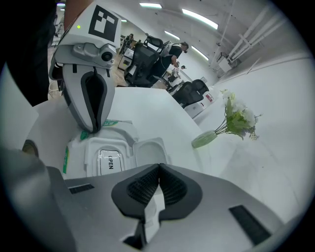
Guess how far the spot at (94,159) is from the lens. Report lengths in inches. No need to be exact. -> In this image, the depth of the spot at (94,159) is roughly 3 inches.
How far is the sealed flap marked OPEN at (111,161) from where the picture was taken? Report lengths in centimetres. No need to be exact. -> The estimated depth of the sealed flap marked OPEN at (111,161) from the camera is 8 centimetres.
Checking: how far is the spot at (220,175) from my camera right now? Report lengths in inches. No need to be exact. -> The spot at (220,175) has a depth from the camera of 11 inches.
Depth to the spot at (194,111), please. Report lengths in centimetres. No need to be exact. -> Measured from the camera, the spot at (194,111) is 168 centimetres away.
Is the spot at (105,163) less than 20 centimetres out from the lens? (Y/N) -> Y
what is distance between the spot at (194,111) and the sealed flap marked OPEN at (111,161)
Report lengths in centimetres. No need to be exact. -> In the real scene, the spot at (194,111) and the sealed flap marked OPEN at (111,161) are separated by 189 centimetres, point to point.
